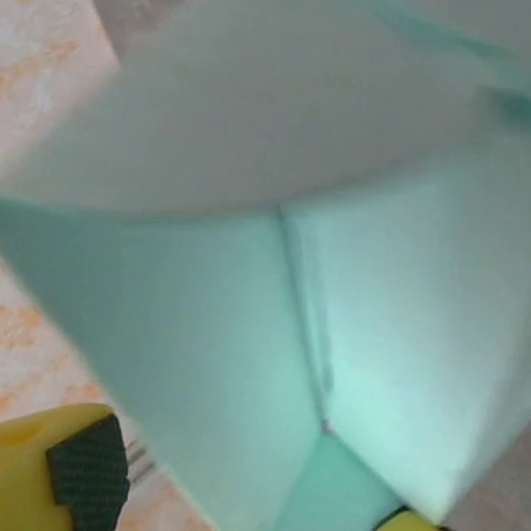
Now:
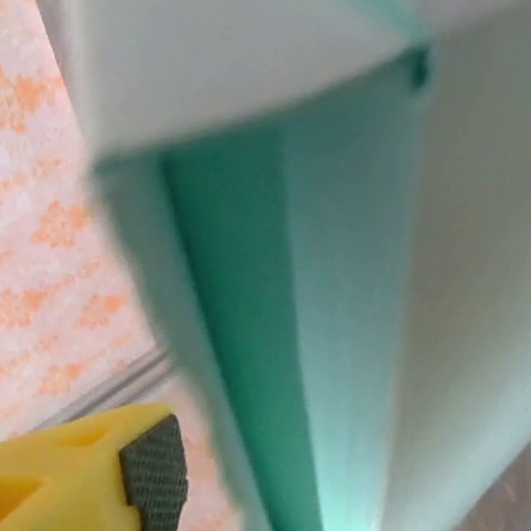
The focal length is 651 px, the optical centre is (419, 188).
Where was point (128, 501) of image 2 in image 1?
on the gripper
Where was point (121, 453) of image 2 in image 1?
on the gripper
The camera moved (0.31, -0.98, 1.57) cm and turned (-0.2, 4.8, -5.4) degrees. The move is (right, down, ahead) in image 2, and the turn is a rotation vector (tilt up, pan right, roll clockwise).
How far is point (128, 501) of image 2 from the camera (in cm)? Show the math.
Same point in image 1: it moves with the camera, so can't triangulate
Depth by eye: about 7.8 cm
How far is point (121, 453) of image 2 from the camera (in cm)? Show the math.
Same point in image 1: it moves with the camera, so can't triangulate
Depth by eye: about 7.6 cm
